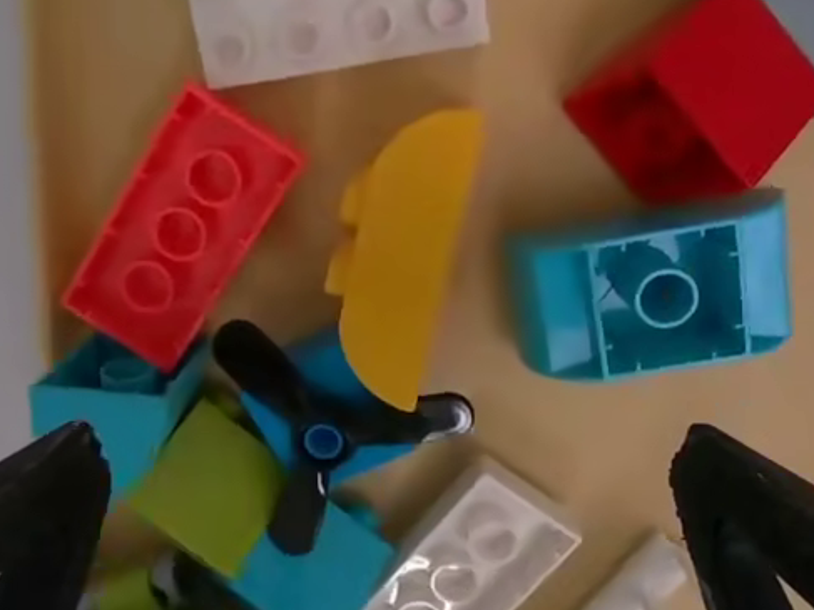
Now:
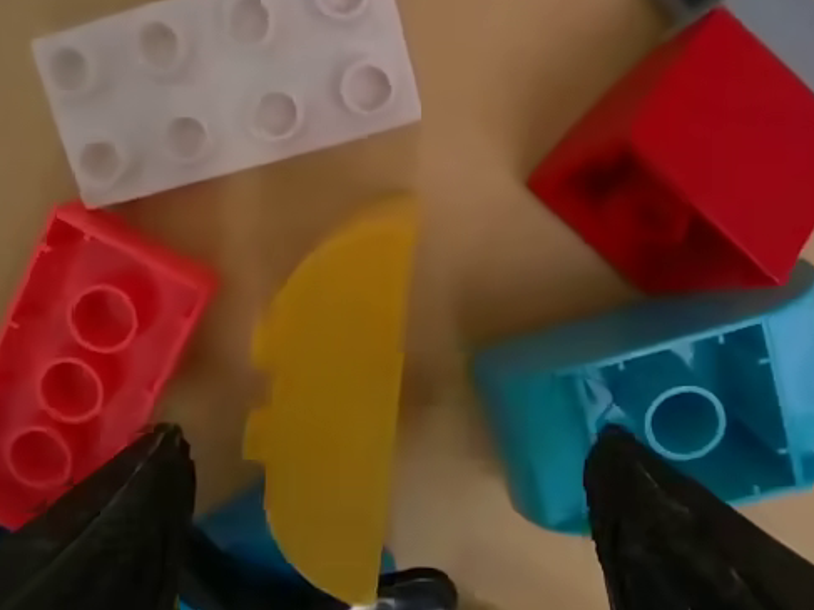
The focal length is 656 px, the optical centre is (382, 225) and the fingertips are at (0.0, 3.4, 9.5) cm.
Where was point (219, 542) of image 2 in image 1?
[289, 363]
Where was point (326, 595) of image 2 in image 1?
[380, 401]
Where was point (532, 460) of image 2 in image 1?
[544, 319]
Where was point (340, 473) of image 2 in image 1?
[400, 305]
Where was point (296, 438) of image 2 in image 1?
[370, 275]
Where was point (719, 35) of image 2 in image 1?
out of view
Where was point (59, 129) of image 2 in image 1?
[193, 21]
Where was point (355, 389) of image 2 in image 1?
[420, 242]
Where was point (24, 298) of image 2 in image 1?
[153, 155]
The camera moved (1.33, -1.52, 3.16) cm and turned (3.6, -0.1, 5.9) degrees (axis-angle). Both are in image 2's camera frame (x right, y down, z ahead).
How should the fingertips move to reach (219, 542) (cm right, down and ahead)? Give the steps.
In image 1: (289, 363)
Lens distortion: small
Corrected for the turn = (289, 363) rotated by (-3.6, 0.1, -5.9) degrees = (306, 416)
Shift in y = 416 - 542 = -126 px
Pixels from centre = 416 - 225 = 191 px
Depth = (focal length * move down - pixels from centre * move ahead) / shift = (656 * (-1.52) - 191 * 3.16) / (-126) = (-997.12 - 603.56) / (-126) = -1600.68 / (-126) = 12.7 cm
Right of the camera = (x - centre x) * depth / focal length = (219 - 382) * 12.7 / 656 = -3.2 cm
Down from the camera = (y - centre y) * depth / focal length = (542 - 225) * 12.7 / 656 = 6.1 cm
Offset = (right, down, depth) - fingertips = (-3.2, 6.1, 12.7) - (0.0, 3.4, 9.5) = (-3.2, 2.7, 3.2) cm
Between the fingers? no
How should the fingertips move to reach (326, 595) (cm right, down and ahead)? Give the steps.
In image 1: (380, 401)
Lens distortion: small
Corrected for the turn = (380, 401) rotated by (-3.6, 0.1, -5.9) degrees = (402, 445)
Shift in y = 445 - 595 = -150 px
Pixels from centre = 445 - 225 = 220 px
Depth = (focal length * move down - pixels from centre * move ahead) / shift = (656 * (-1.52) - 220 * 3.16) / (-150) = (-997.12 - 695.2) / (-150) = -1692.32 / (-150) = 11.3 cm
Right of the camera = (x - centre x) * depth / focal length = (326 - 382) * 11.3 / 656 = -1.0 cm
Down from the camera = (y - centre y) * depth / focal length = (595 - 225) * 11.3 / 656 = 6.4 cm
Offset = (right, down, depth) - fingertips = (-1.0, 6.4, 11.3) - (0.0, 3.4, 9.5) = (-1.0, 3.0, 1.8) cm
Between the fingers? no
